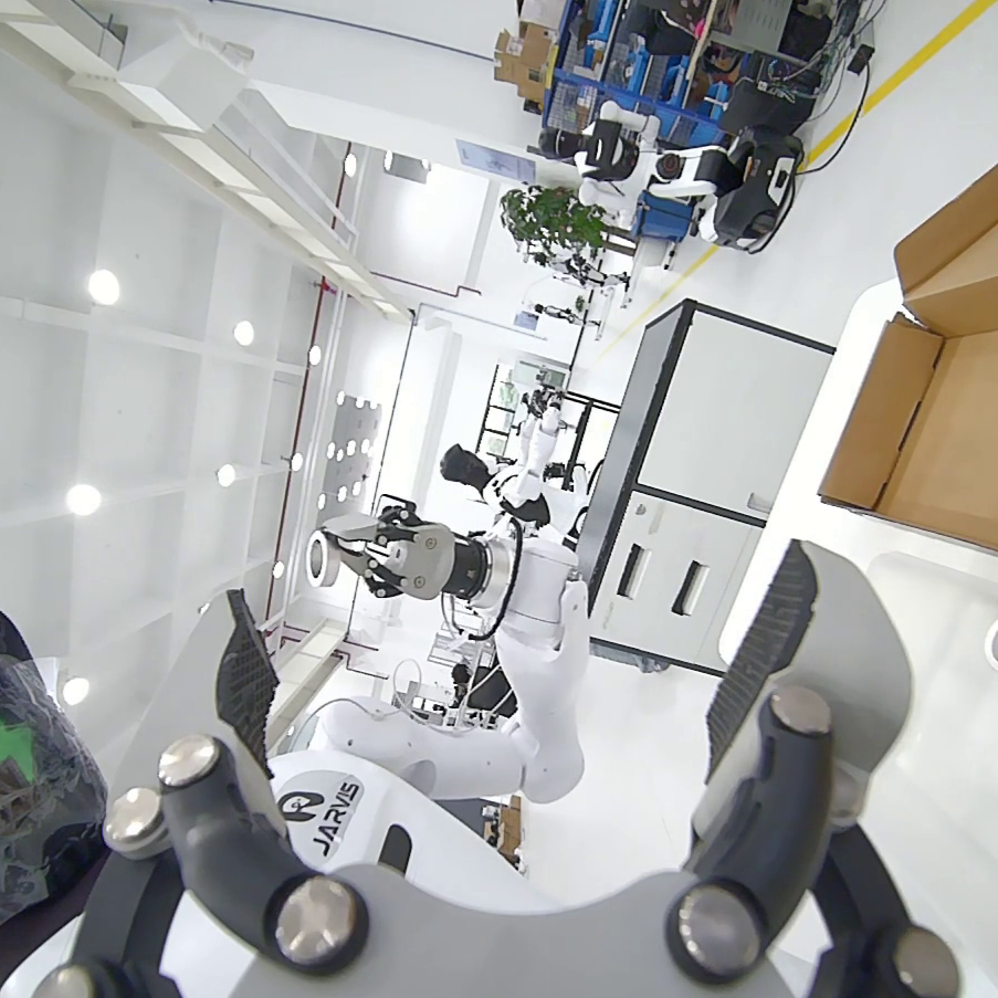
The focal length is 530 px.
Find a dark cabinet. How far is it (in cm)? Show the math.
Pixel: (684, 496)
Endpoints: (633, 655), (746, 318)
Apparent size = √((746 − 633)² + (655 − 318)²) = 355 px
Physical size ≈ 76.6 cm
Distance from the camera = focal length × physical size ÷ apparent size = 530 × 76.6 ÷ 355 = 114.4 cm
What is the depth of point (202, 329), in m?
4.23
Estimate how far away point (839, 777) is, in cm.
7.6
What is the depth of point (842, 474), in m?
0.60
